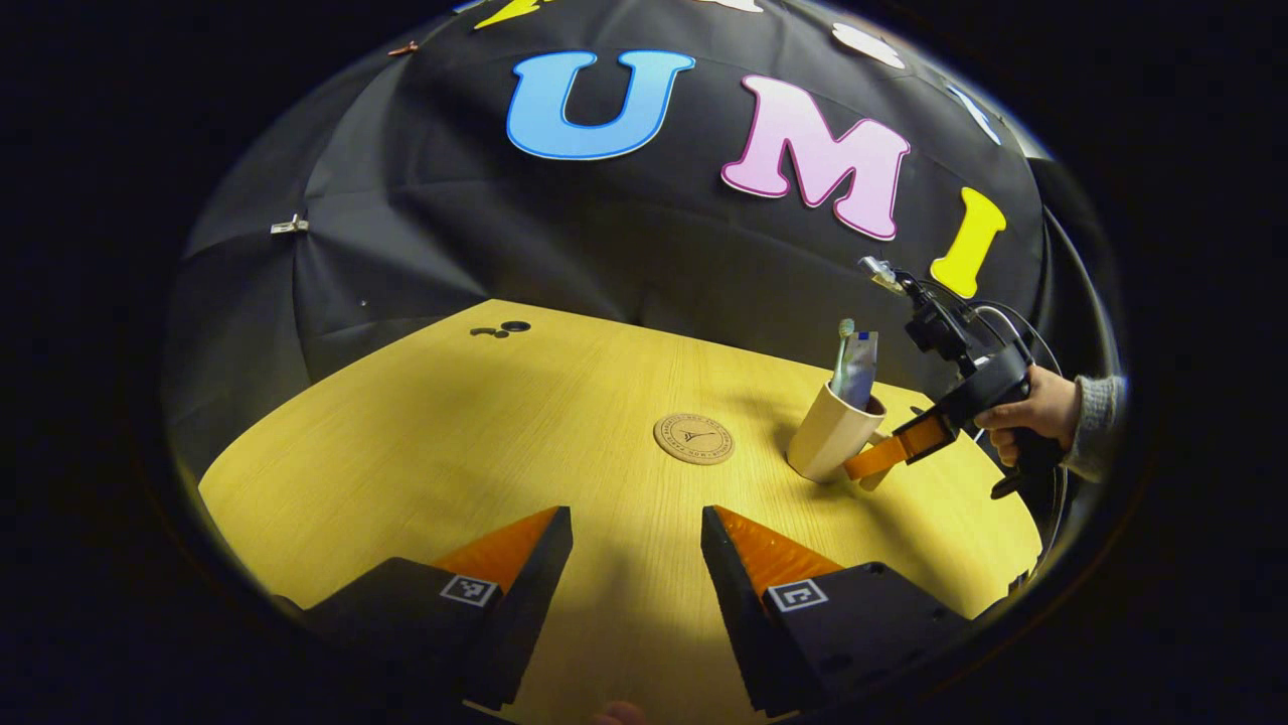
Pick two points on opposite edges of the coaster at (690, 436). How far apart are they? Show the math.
Physical size: about 8.9 cm
Opposite edges: (654, 428), (733, 448)
Size in the image = sqrt((733 - 654)^2 + (448 - 428)^2) = 81 px
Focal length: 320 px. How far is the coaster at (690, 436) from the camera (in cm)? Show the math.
Depth = focal length * physical size / size in the image = 320 * 8.9 / 81 = 35.2 cm
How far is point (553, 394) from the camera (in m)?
0.37
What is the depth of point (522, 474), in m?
0.24
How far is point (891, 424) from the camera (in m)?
0.42
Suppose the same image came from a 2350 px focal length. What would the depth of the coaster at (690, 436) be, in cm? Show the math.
Depth = focal length * physical size / size in the image = 2350 * 8.9 / 81 = 258.2 cm
